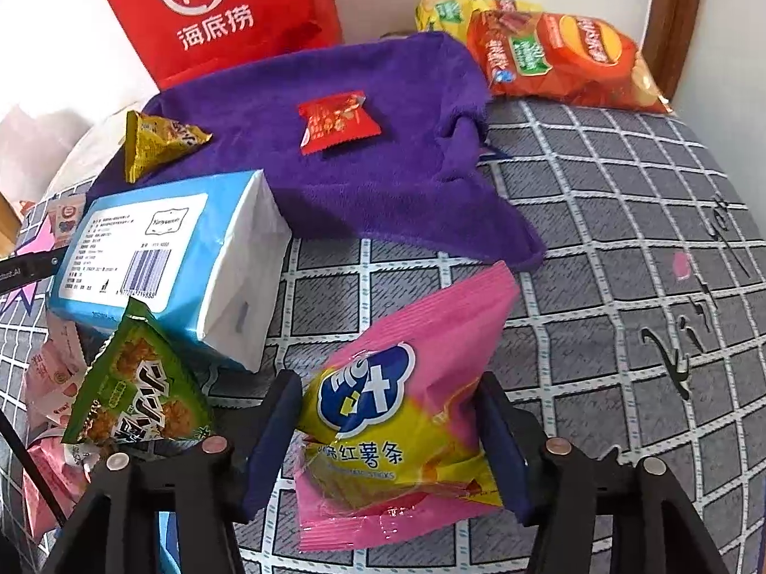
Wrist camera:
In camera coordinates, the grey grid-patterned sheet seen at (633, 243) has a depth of 17.2 centimetres.
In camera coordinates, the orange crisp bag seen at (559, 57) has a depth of 22.0 centimetres.
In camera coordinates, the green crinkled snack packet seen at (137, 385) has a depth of 10.9 centimetres.
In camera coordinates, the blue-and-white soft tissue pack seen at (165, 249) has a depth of 13.8 centimetres.
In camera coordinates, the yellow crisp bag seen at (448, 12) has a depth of 27.1 centimetres.
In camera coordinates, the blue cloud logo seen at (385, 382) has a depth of 9.6 centimetres.
